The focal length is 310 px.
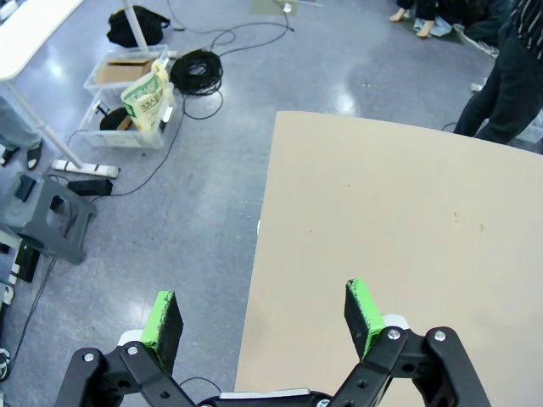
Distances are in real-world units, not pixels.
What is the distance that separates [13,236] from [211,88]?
5.350 feet

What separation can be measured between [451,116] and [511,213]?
1.503 meters

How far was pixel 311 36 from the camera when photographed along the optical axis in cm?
198.1

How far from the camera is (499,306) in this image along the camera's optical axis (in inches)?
15.19

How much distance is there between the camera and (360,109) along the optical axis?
1684mm

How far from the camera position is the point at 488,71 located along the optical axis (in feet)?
6.007

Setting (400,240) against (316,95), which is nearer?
(400,240)

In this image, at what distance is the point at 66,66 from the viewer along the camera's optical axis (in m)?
2.193

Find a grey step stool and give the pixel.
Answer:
(51,222)

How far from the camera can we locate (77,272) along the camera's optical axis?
1438 millimetres

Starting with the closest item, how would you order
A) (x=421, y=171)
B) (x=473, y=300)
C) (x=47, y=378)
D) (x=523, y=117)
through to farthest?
(x=473, y=300) → (x=421, y=171) → (x=523, y=117) → (x=47, y=378)

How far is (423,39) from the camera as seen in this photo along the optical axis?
196.3cm

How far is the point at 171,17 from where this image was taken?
2252 millimetres

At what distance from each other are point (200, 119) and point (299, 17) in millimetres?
1212

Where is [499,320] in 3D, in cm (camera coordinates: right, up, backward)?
(36.9, -18.3, -37.7)

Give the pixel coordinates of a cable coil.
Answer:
(197, 69)

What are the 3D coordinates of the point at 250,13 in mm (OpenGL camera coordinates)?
(-166, 1573, -2152)

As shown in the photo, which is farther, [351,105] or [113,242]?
[351,105]

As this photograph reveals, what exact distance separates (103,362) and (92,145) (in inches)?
81.87
